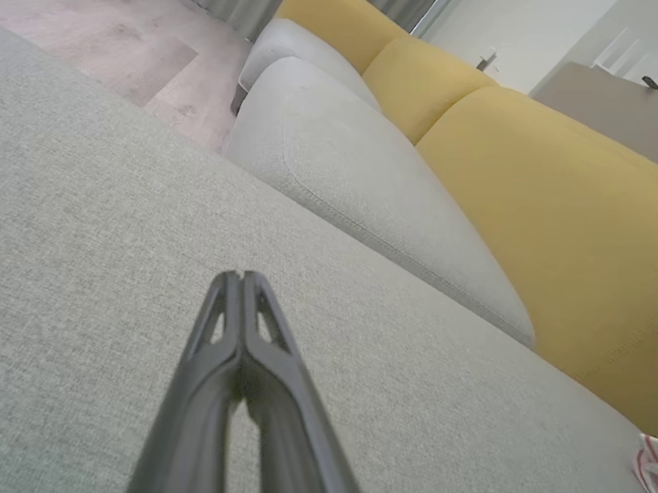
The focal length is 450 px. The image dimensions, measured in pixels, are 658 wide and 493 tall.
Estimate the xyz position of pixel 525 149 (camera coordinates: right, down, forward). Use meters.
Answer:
(0.478, -0.243, 1.223)

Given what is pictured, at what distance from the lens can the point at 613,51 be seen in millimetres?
1771

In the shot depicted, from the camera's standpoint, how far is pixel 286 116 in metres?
0.835

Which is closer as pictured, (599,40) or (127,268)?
(127,268)

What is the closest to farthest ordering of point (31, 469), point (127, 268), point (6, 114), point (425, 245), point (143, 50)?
1. point (31, 469)
2. point (127, 268)
3. point (6, 114)
4. point (425, 245)
5. point (143, 50)

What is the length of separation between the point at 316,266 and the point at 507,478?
0.176m

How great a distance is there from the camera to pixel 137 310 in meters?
0.186

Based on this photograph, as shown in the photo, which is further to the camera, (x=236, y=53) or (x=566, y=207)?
(x=236, y=53)

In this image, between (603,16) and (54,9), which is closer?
(54,9)

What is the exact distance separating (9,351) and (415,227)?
2.099ft

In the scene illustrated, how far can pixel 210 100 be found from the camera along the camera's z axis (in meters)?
1.696

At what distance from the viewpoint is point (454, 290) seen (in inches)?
28.71

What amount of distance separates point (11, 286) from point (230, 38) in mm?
3043

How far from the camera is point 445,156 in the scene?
1495 mm

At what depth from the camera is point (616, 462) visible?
444 mm

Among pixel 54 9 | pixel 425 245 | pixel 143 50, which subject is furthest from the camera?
pixel 143 50

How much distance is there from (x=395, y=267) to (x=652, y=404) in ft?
2.010

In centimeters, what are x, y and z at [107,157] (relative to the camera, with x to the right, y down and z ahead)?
(-13.9, -5.7, 26.2)

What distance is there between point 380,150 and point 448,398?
2.282ft

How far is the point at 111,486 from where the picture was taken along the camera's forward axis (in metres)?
0.131

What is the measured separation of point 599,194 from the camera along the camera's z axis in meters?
0.964

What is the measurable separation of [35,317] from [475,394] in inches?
11.66

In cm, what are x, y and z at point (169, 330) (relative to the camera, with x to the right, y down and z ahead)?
(-7.1, 3.8, 19.0)
